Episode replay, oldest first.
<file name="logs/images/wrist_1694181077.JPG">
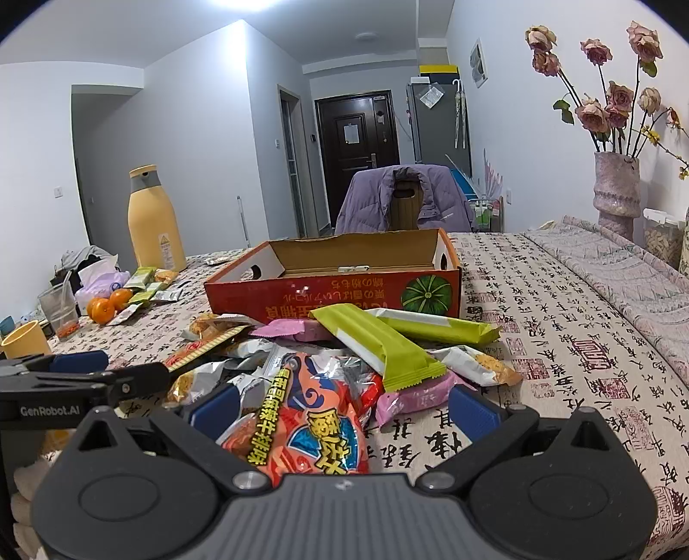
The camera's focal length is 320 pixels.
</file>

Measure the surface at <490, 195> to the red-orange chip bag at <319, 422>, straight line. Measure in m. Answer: 2.48 m
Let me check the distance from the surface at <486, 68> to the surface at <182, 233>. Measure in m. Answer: 3.20 m
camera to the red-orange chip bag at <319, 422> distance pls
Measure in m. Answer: 0.20 m
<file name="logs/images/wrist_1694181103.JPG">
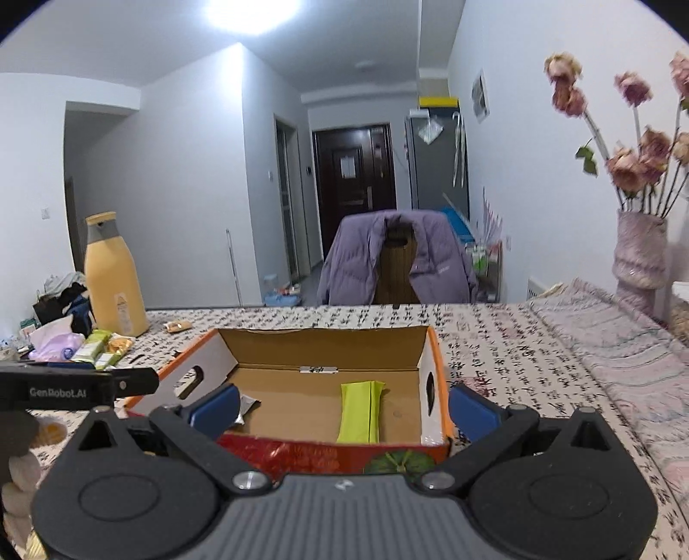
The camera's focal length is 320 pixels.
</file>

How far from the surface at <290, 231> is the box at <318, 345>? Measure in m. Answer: 3.58 m
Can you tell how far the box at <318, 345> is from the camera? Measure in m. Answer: 0.46 m
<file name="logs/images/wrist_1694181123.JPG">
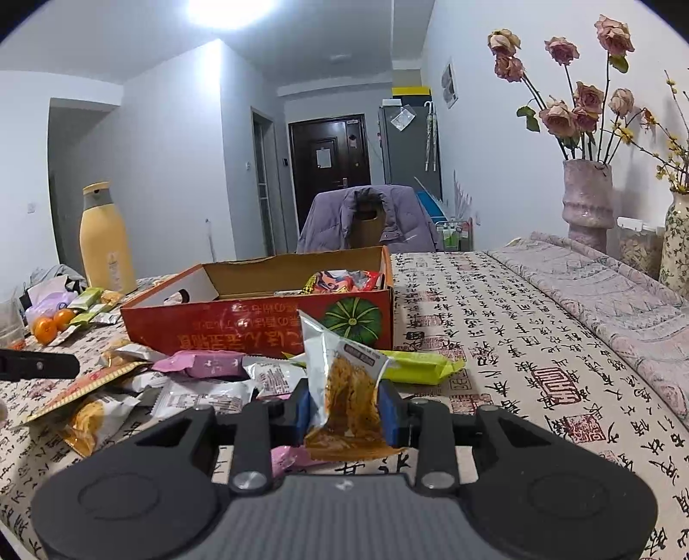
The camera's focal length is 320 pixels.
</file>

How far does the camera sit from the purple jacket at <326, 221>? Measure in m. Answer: 1.30 m
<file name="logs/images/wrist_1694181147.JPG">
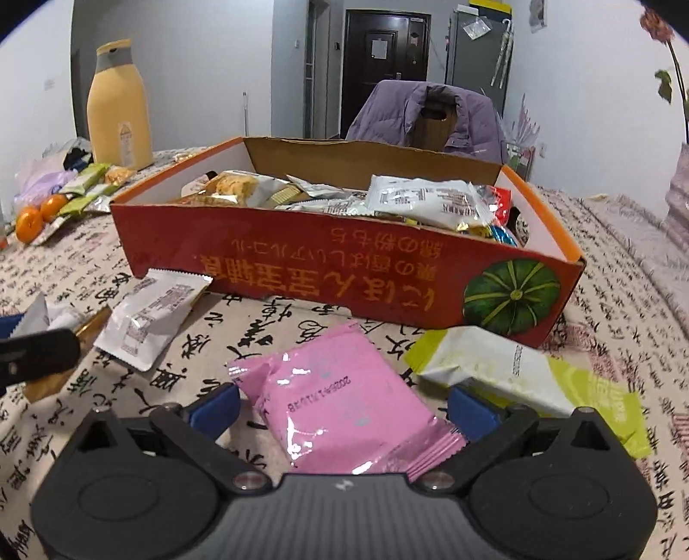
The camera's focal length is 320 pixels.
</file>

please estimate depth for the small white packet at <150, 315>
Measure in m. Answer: 0.17 m
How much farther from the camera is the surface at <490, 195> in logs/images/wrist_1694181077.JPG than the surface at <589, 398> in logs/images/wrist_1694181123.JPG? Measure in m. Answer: 1.98 m
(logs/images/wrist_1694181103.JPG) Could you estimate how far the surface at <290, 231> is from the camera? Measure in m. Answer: 3.83 m
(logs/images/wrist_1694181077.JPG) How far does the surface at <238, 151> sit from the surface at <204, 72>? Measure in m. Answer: 1.00 m
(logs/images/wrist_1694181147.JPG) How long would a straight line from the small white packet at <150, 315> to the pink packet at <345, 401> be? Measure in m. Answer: 0.13 m
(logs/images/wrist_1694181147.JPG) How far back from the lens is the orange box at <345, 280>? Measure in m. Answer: 0.19 m
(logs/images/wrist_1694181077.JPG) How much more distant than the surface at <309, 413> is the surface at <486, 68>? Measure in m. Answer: 1.37 m
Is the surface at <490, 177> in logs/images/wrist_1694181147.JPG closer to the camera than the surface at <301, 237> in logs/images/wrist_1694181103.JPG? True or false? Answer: true
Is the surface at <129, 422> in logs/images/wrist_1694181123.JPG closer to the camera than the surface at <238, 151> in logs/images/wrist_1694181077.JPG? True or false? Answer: true
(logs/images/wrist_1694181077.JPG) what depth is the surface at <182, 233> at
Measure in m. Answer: 3.05 m
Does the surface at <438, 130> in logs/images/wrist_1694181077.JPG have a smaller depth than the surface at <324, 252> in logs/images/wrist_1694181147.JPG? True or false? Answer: false
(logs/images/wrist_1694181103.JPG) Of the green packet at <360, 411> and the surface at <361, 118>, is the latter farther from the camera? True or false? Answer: true
